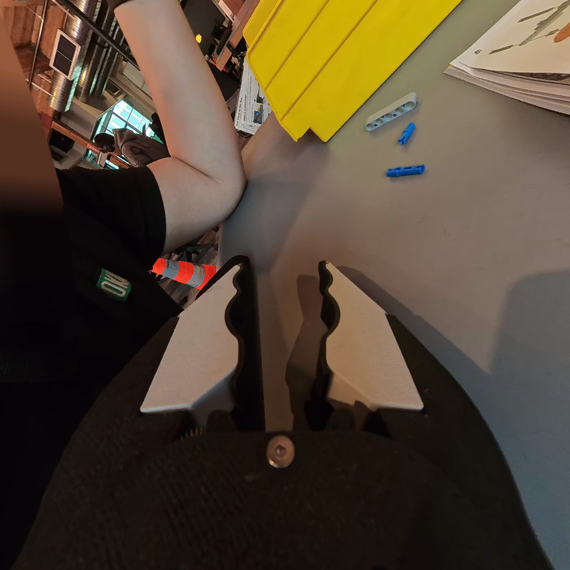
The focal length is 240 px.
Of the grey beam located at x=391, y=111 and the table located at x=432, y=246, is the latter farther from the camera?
no
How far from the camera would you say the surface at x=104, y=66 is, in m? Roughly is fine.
4.89
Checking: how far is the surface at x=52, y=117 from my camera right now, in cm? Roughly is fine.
493
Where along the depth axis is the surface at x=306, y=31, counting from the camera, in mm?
177
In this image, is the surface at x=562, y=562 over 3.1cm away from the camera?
yes
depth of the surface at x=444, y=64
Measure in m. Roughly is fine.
0.17
